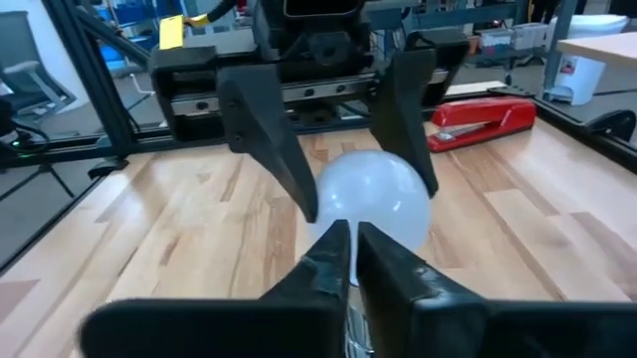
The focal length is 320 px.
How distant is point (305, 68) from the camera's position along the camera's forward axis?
0.195 m

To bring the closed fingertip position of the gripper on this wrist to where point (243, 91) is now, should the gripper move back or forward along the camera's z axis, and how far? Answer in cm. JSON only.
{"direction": "forward", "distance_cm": 5.9}

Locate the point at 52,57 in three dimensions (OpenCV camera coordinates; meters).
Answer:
(-2.127, -0.966, 2.508)

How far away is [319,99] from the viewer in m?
0.214

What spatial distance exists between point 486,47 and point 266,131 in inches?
114.54

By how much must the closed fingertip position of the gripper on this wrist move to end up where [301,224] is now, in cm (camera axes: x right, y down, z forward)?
(-3.4, 3.1, 25.1)

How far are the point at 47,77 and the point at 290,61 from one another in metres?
2.937

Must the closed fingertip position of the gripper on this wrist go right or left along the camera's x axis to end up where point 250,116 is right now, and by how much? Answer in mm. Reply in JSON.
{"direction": "left", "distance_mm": 49}

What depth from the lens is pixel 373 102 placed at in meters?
0.217

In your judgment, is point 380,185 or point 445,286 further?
point 380,185

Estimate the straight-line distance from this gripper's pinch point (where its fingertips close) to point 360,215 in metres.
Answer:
0.045

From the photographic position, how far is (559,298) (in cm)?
24.4

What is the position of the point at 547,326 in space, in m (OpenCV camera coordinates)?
(0.024, 0.016, 0.034)

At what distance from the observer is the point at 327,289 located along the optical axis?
0.202ft

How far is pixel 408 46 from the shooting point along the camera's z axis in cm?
19.8

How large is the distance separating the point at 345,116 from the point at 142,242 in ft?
1.216

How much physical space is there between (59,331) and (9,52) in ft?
9.572

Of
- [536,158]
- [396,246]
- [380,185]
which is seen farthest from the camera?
[536,158]

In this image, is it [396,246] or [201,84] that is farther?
[201,84]

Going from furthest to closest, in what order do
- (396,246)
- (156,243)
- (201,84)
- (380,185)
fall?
(156,243) → (201,84) → (380,185) → (396,246)

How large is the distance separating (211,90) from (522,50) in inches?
118.67

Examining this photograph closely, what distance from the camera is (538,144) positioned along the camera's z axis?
17.88 inches

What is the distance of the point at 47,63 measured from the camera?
248.3 centimetres

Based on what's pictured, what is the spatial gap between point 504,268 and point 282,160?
0.226 meters

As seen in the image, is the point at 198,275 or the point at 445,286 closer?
the point at 445,286

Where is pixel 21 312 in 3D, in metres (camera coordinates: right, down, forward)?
(-0.272, 0.120, 0.289)

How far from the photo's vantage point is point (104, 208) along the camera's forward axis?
0.430 meters
